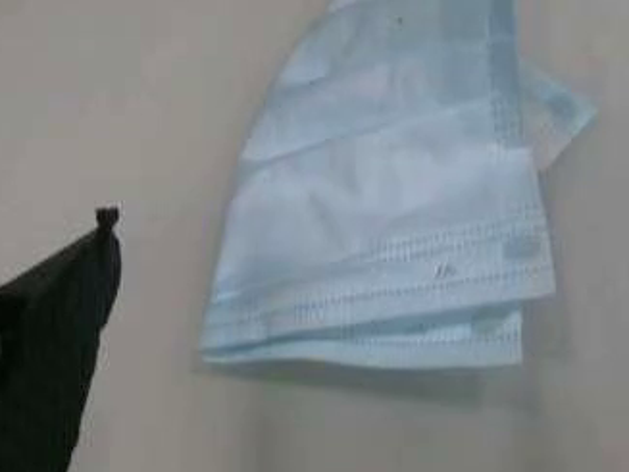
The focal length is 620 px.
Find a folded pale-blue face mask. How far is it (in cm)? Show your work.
Position in the image: (402, 203)
Opposite edges: (280, 69), (575, 136)
Apparent span = √((575 − 280)² + (136 − 69)²) = 303 px
Physical span ≈ 9.2 cm
Depth = focal length × physical span / apparent span = 620 × 9.2 / 303 = 18.8 cm
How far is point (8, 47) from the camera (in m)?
0.251
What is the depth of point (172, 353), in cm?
16.8
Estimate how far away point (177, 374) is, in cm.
16.5
